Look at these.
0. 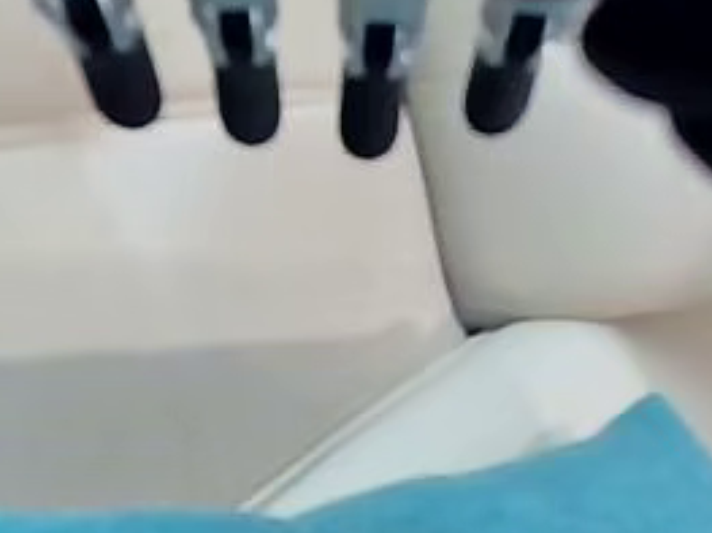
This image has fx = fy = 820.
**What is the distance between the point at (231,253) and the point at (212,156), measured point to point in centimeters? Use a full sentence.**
The distance of the point at (231,253) from the point at (212,156) is about 3.9cm.

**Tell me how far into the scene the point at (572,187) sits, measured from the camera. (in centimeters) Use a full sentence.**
The camera is separated from the point at (572,187) by 48.5cm.

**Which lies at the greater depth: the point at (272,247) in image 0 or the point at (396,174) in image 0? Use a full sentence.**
Between the point at (272,247) in image 0 and the point at (396,174) in image 0, the object deeper in the scene is the point at (396,174) in image 0.

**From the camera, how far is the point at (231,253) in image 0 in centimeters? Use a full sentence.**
The point at (231,253) in image 0 has a depth from the camera of 33.0cm.

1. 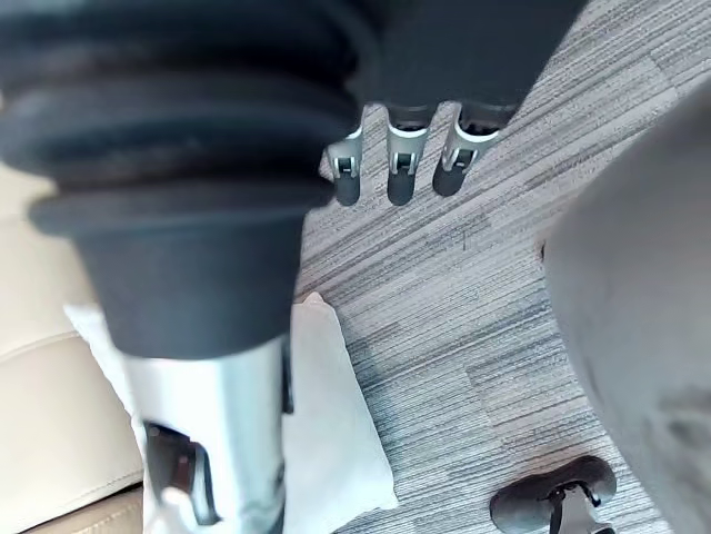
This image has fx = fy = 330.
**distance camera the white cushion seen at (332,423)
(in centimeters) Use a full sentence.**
From the lens, the white cushion seen at (332,423) is about 52.1cm away.

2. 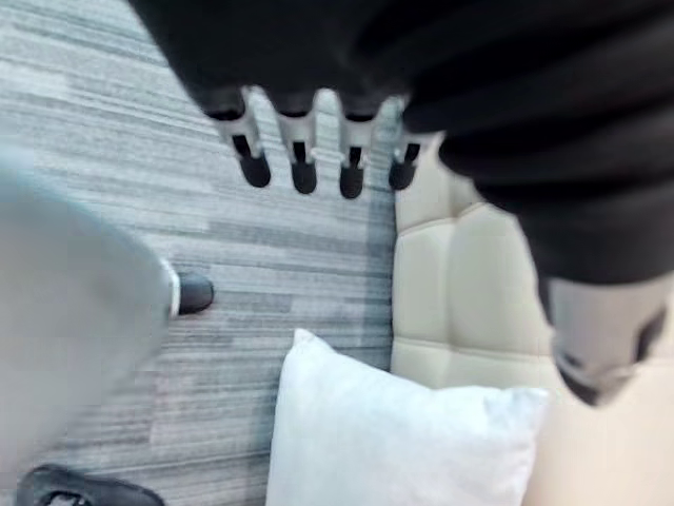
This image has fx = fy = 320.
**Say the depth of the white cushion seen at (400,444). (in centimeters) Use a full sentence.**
The white cushion seen at (400,444) appears at a camera distance of 30.8cm.

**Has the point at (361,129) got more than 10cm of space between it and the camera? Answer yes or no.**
yes

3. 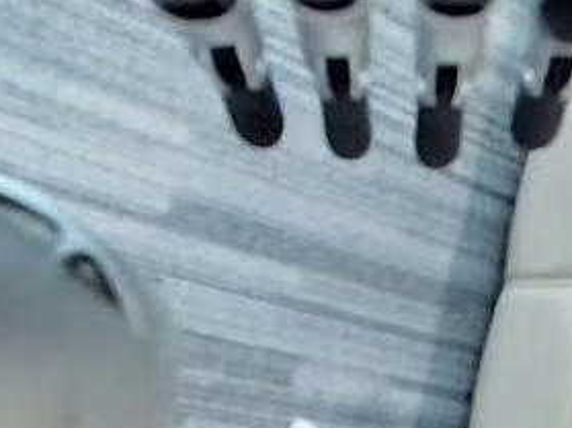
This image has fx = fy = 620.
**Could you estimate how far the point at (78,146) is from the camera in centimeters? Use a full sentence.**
The z-distance from the camera to the point at (78,146) is 51.9cm.

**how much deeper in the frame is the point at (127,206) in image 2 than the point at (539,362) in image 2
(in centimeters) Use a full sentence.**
The camera's distance to the point at (127,206) in image 2 is greater than its distance to the point at (539,362) in image 2 by 14.1cm.

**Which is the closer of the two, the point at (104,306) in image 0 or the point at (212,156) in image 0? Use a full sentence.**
Of the point at (104,306) in image 0 and the point at (212,156) in image 0, the one in front from the camera's view is the point at (104,306) in image 0.

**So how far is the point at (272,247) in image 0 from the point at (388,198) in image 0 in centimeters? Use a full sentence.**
The actual distance between the point at (272,247) in image 0 and the point at (388,198) in image 0 is close to 9.4cm.

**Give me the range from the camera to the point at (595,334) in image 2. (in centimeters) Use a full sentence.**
The point at (595,334) in image 2 sits 9.3cm from the camera.

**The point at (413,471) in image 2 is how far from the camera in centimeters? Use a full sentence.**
The point at (413,471) in image 2 lies at roughly 28.9cm from the camera.

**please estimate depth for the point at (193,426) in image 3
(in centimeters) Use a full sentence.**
Relative to the camera, the point at (193,426) in image 3 sits at a depth of 51.1cm.

